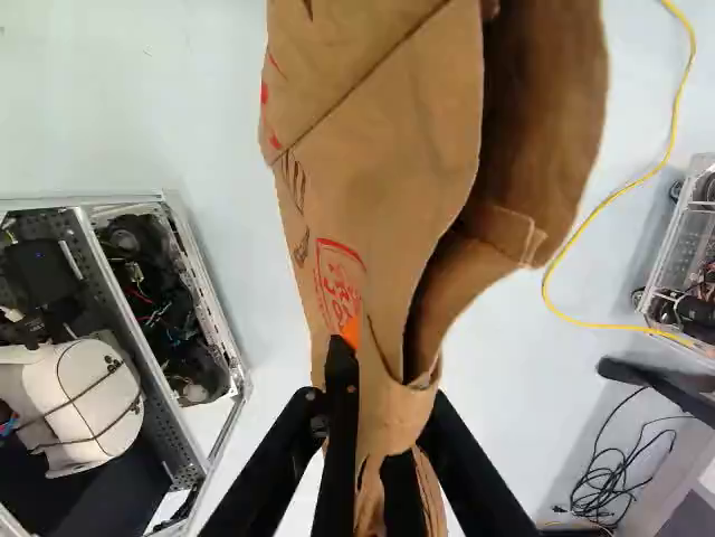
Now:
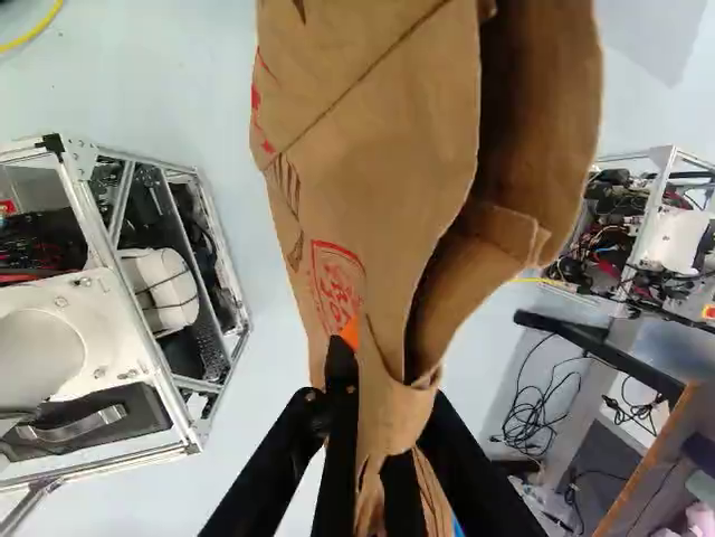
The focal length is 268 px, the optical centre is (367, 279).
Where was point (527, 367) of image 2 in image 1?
[610, 427]
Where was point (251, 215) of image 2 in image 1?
[246, 247]
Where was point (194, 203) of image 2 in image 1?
[164, 239]
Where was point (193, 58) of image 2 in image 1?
[159, 42]
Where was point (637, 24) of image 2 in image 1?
out of view
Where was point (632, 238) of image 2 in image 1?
out of view
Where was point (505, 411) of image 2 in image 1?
[576, 477]
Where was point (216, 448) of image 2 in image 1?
hidden
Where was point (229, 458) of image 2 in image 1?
hidden
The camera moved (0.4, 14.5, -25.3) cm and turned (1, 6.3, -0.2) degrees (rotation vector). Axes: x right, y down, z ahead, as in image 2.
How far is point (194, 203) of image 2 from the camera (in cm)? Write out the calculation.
Match in image 1: (164, 239)
Lens distortion: small
Corrected for the turn = (164, 239) rotated by (-1, -6.3, 0.2) degrees = (114, 239)
Disparity in x = 114 − 194 = -80 px
Pixels from centre = 114 − 367 = -253 px
Depth = (focal length × move right − pixels from centre × move ahead) / disparity = (268 × 0.4 − (-253) × (-25.3)) / (-80) = (107.2 − 6400.9) / (-80) = -6293.7 / (-80) = 78.7 cm
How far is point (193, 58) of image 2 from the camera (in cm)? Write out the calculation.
Match in image 1: (159, 42)
Lens distortion: too large to triangulate
Estimated depth ≈ 75.6 cm
